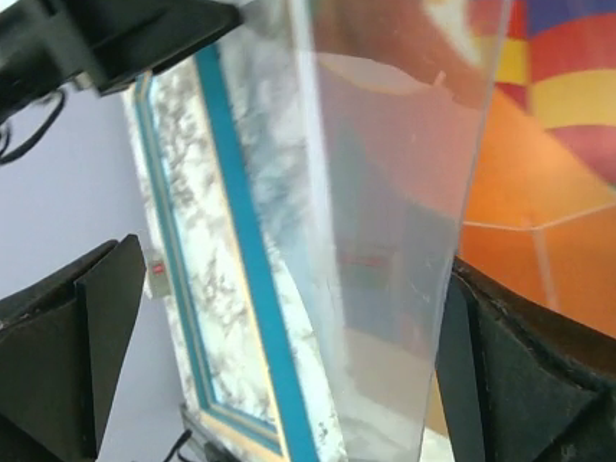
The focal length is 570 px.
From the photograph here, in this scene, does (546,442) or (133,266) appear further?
(133,266)

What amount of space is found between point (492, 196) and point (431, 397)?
0.351 ft

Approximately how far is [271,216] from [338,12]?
175 mm

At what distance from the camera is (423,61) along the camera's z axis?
0.21m

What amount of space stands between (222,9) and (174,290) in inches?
19.10

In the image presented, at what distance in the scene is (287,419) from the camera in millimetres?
413

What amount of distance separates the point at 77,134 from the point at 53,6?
2.272ft

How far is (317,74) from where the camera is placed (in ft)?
0.95

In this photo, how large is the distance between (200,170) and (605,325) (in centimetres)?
44.9

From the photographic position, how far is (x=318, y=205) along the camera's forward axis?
32.4 cm

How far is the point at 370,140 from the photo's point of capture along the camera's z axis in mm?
255

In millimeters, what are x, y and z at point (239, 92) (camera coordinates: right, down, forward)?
(-51, -103, 411)

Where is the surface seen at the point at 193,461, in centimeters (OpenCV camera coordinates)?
(-15.7, 31.5, 79.3)

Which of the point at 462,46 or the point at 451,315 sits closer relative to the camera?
the point at 451,315

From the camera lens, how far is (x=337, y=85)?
27.4 centimetres

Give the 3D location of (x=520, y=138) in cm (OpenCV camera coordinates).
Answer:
(6.6, -2.9, 17.4)

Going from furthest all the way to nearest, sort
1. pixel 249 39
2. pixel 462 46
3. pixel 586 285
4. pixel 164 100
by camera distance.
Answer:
pixel 164 100 → pixel 249 39 → pixel 462 46 → pixel 586 285

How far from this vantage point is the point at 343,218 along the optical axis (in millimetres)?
296

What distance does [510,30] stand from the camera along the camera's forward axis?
0.17 meters

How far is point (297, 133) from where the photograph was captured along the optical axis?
13.12 inches

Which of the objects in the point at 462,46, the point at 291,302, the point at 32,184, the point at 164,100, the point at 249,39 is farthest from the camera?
the point at 32,184

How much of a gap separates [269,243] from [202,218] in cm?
19.2
